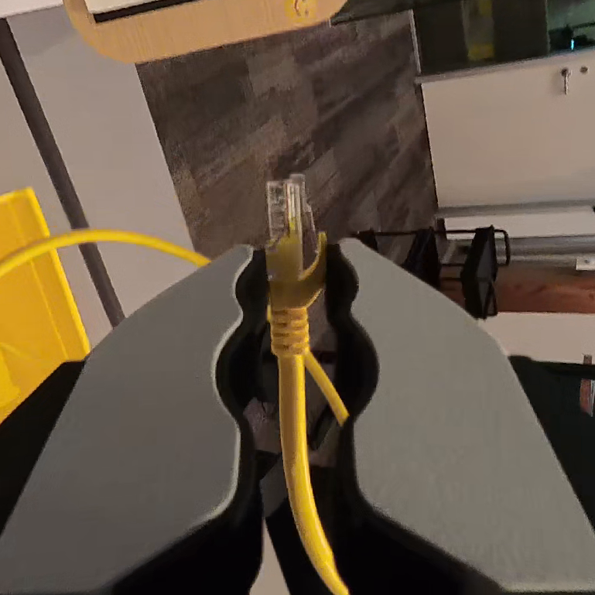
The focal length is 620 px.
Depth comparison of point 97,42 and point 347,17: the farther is point 347,17.
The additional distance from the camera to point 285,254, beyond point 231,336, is 32 millimeters.
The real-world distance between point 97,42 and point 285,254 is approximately 454 millimeters.
